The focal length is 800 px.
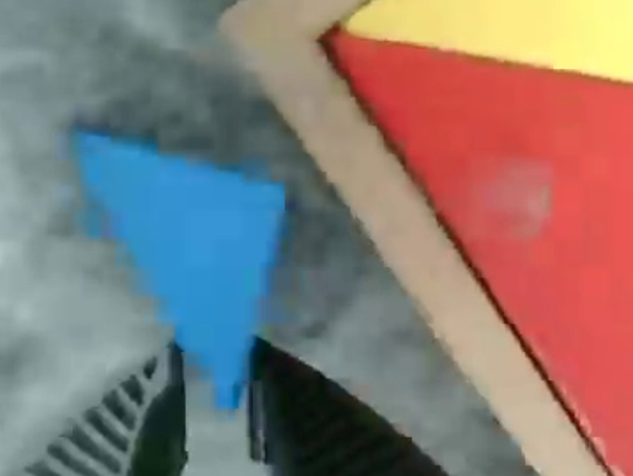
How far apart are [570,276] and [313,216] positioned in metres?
0.04

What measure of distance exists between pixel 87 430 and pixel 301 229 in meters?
0.04

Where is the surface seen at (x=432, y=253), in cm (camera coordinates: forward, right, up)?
(11.4, 1.6, -0.2)

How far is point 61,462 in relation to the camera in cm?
9.5

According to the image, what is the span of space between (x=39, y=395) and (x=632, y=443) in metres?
0.10

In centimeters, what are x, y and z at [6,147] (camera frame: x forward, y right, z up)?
(11.9, -4.7, 1.4)

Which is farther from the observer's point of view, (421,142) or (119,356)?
(119,356)

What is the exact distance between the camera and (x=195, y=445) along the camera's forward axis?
0.14 m

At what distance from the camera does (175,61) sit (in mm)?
112

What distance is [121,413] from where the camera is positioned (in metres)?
0.11

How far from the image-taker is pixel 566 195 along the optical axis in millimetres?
114

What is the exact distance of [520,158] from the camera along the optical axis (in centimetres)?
11.0

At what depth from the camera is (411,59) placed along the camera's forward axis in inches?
4.04

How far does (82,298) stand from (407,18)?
0.07m

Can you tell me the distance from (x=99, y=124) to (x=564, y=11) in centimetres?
6.4

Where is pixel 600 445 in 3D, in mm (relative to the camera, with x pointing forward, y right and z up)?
(134, 46, -33)

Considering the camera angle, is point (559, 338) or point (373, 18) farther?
point (559, 338)

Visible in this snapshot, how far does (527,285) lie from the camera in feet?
0.39

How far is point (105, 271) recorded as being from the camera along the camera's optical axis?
12.7cm
